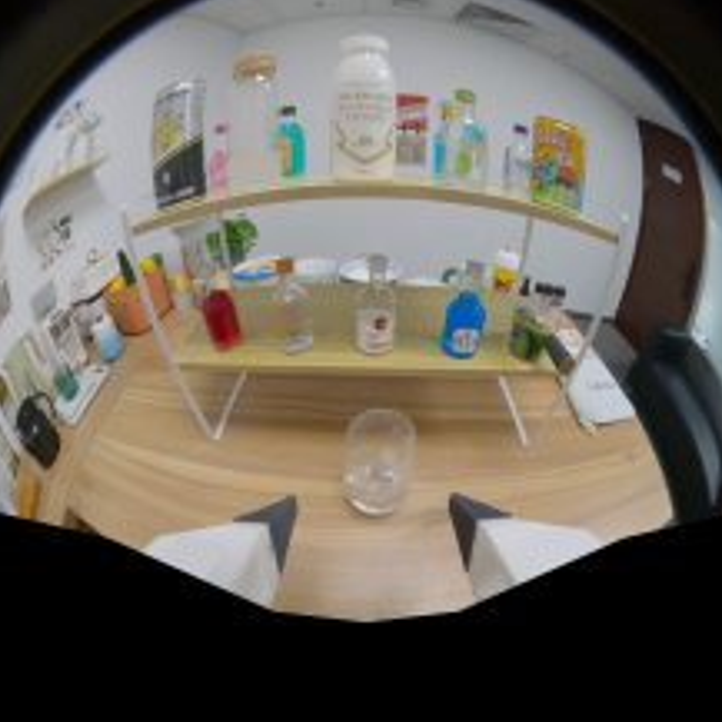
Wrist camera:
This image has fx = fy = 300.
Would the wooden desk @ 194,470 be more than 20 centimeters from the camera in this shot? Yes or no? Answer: Yes.
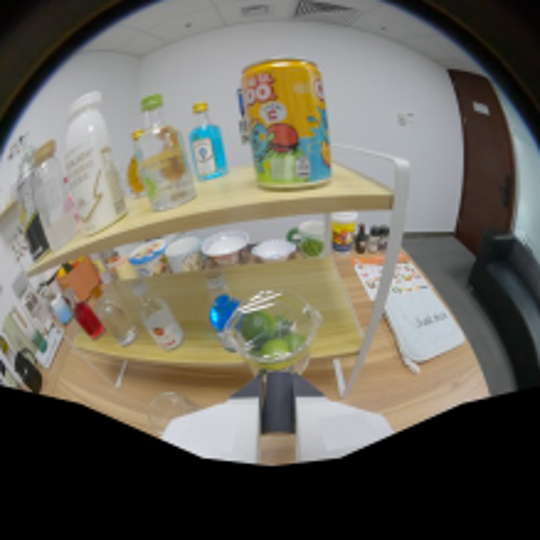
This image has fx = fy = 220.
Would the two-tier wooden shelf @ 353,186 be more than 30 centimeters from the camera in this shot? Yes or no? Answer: No.
